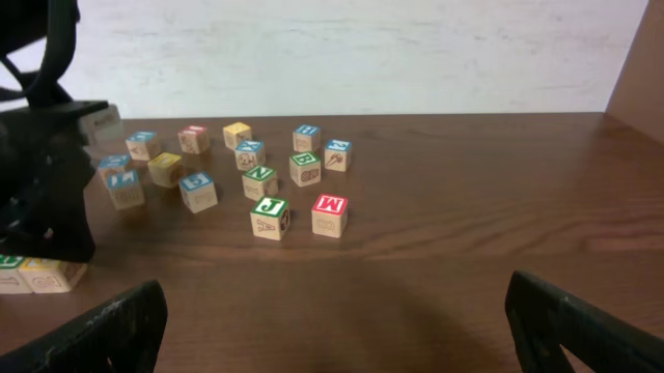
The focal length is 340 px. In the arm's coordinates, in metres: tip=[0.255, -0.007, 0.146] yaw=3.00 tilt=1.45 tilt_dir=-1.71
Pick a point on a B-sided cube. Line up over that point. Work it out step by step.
B-sided cube: at (330, 206)
Where the gripper would land: below the image
Error right in the image ≈ -0.001 m
Error up in the image ≈ 0.211 m
Image right, in the arm's axes = (cos(yaw), sin(yaw)) = (cos(3.00), sin(3.00)) = (-0.990, 0.141)
Image up, in the arm's axes = (-sin(yaw), cos(yaw)) = (-0.141, -0.990)
Move = error right × image right + error up × image up = -0.001 × (-0.990, 0.141) + 0.211 × (-0.141, -0.990) = (-0.029, -0.209) m
Target = tip + move = (0.255, -0.007) + (-0.029, -0.209) = (0.226, -0.216) m
Length of the move = √((-0.029)² + (-0.209)²) = 0.211 m
Lined up already (within 0.02 m)? 0.211 ≥ 0.02, so no
